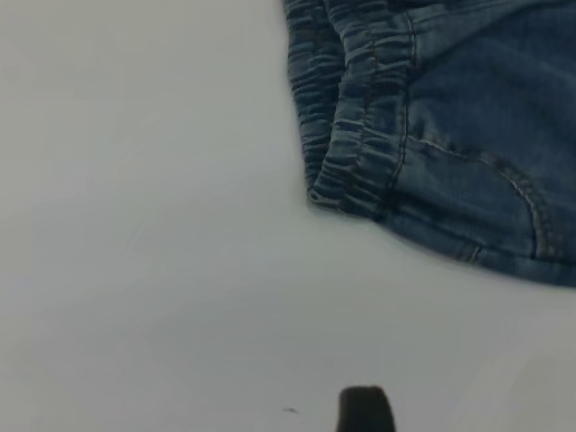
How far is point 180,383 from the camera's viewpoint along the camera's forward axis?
15.53 inches

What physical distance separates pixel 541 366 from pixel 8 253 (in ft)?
0.95

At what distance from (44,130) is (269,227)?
15.3 cm

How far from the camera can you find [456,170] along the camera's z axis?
1.435ft

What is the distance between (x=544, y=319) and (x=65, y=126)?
0.30 m

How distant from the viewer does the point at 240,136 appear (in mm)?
479

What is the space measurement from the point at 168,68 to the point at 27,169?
4.17 inches

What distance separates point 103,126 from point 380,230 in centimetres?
18.0

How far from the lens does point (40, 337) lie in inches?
16.23

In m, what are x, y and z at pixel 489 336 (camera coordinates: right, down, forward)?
(0.103, 0.062, 0.402)

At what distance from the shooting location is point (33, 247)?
0.44m

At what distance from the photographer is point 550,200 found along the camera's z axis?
1.414ft

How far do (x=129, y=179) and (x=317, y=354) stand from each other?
6.15 inches

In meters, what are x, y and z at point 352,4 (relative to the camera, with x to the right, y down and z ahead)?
(0.038, -0.125, 0.481)

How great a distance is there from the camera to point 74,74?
50.2 cm

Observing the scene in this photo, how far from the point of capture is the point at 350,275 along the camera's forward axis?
426mm

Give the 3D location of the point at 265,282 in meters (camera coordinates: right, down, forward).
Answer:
(-0.012, 0.036, 0.426)

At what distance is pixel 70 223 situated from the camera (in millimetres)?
451
